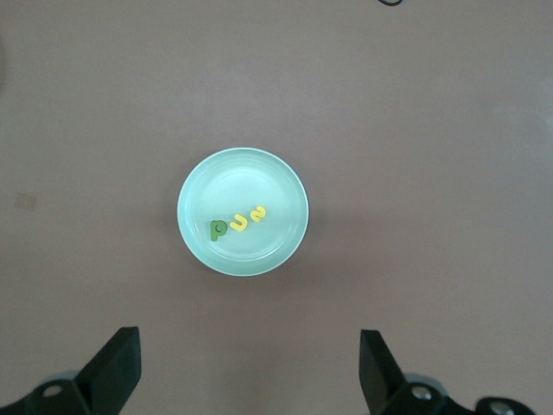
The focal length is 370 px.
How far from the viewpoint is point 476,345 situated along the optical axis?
0.65 metres

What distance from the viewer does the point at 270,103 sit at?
572mm

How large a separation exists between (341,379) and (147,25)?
650mm

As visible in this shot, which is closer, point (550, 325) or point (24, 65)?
point (24, 65)

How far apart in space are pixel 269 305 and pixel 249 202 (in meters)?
0.17

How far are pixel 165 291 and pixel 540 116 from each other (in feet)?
2.21

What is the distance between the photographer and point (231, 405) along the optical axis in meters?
0.64

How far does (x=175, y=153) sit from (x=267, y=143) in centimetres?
14.4

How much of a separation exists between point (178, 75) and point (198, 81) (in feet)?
0.10

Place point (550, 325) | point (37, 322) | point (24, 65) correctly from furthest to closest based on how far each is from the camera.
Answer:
point (550, 325) → point (37, 322) → point (24, 65)

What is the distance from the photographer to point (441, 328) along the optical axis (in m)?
0.64

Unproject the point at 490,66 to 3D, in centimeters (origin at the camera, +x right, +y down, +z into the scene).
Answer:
(33.9, -22.4, 58.1)

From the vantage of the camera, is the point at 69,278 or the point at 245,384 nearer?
the point at 69,278

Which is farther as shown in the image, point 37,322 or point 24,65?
point 37,322

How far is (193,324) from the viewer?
0.62 meters

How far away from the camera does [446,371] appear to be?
2.140 feet

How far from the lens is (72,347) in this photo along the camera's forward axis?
0.61 meters

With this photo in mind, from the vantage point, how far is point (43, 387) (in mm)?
108

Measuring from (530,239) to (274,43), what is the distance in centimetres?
53.4

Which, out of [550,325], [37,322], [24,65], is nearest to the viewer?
[24,65]

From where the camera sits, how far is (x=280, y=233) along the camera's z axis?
0.60 m

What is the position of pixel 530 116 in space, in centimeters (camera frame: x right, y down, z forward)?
(41.2, -14.8, 59.7)

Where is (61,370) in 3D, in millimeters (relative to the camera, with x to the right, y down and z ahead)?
(-354, 268, 614)
